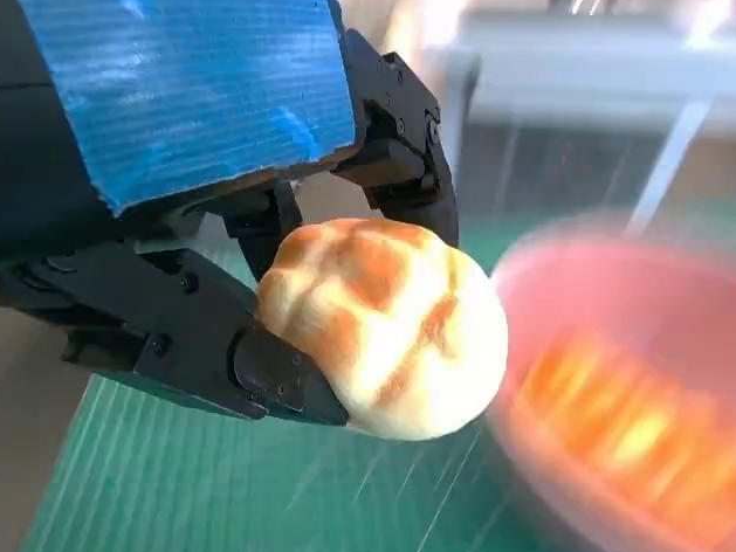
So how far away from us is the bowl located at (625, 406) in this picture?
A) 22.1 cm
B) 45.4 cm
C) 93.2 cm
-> A) 22.1 cm
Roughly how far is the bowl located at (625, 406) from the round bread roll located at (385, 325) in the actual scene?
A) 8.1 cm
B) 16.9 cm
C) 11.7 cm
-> B) 16.9 cm
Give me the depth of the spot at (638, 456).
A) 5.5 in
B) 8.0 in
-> B) 8.0 in
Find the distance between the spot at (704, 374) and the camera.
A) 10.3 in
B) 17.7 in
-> A) 10.3 in
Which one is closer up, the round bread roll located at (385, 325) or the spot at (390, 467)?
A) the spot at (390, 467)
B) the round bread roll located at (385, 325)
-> B) the round bread roll located at (385, 325)
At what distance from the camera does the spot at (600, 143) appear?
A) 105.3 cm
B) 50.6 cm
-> A) 105.3 cm
